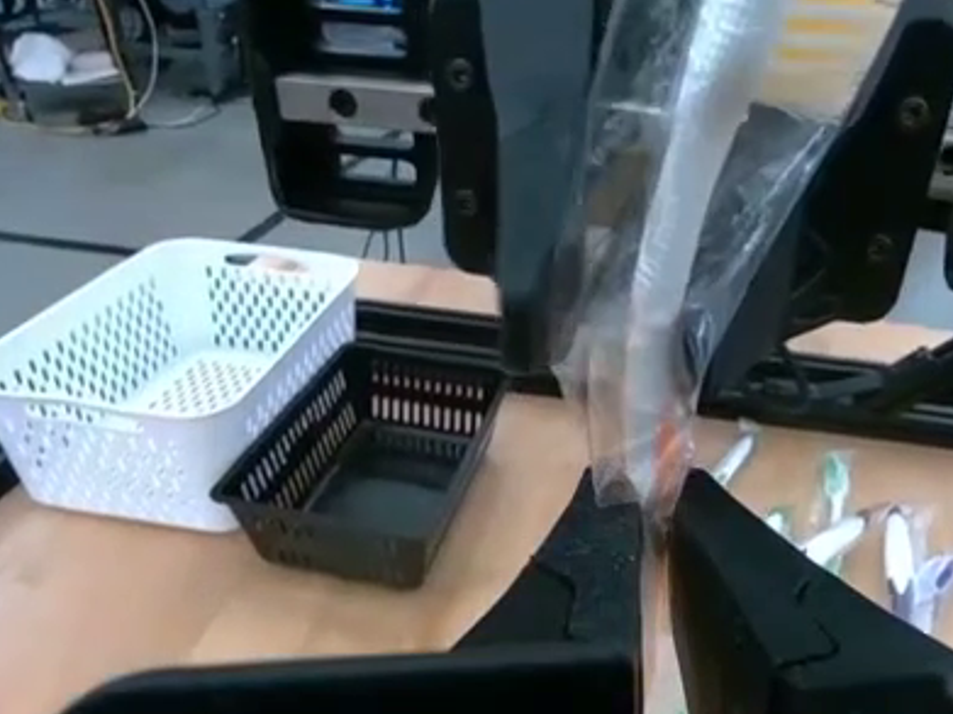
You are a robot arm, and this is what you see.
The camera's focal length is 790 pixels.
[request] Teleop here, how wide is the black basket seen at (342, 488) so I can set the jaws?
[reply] 113 mm.
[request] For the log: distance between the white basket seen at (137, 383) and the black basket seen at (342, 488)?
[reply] 173 mm.
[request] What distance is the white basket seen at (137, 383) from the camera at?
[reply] 515 mm.
